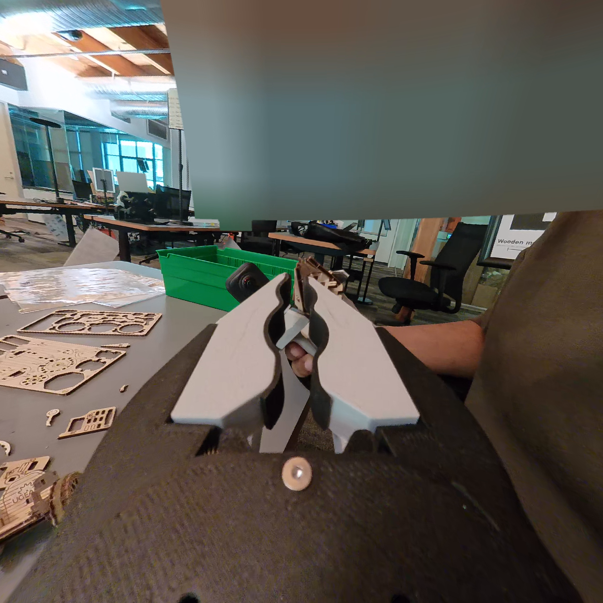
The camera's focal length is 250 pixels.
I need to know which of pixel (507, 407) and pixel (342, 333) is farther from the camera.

Pixel (507, 407) is deeper.

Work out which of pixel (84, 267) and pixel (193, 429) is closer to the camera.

Pixel (193, 429) is the nearer one.

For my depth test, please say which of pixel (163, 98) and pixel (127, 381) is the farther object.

pixel (163, 98)

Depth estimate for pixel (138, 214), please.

Looks like 2.281 meters.

